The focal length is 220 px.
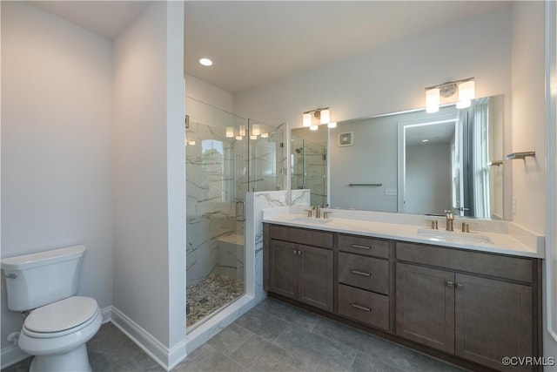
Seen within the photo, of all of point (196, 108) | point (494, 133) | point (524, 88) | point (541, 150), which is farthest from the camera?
point (196, 108)

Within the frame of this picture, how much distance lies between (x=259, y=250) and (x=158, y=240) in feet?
3.62

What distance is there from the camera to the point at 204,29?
6.53ft

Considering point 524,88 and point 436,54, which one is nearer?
point 524,88

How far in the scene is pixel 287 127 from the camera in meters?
2.88

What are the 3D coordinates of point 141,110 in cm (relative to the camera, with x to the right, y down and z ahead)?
(-106, -59, 170)

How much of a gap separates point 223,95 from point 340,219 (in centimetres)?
243

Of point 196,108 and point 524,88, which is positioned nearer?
point 524,88

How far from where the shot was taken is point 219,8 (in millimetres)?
1752

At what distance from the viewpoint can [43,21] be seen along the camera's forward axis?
170 cm

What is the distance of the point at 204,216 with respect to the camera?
108 inches

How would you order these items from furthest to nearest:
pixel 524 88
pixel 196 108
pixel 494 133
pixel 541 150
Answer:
pixel 196 108 > pixel 494 133 > pixel 524 88 > pixel 541 150

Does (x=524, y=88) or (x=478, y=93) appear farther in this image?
(x=478, y=93)

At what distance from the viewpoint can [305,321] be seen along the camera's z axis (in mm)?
2031

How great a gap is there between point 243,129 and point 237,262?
1.68 m

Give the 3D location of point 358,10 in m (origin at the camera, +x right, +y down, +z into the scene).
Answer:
(0.64, -1.42, 1.77)

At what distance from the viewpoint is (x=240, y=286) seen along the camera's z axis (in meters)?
2.52

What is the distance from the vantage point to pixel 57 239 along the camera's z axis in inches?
69.2

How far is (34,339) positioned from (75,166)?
124cm

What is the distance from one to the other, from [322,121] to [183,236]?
194 centimetres

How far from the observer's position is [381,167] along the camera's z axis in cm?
231

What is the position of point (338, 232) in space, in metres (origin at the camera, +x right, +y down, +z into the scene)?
(0.53, 0.41, 1.94)

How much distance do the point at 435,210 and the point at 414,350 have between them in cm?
117
